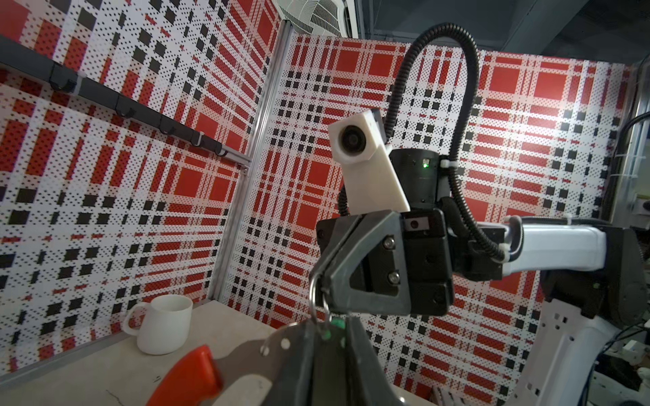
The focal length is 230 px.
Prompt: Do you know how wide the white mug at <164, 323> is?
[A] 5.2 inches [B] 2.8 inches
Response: [A]

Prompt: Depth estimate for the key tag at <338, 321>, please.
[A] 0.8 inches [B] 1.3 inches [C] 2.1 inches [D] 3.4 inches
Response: [D]

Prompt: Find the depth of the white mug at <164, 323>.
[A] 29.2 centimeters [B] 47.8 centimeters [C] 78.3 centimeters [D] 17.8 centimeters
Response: [B]

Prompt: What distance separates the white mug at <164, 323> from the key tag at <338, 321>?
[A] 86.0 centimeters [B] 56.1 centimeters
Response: [B]

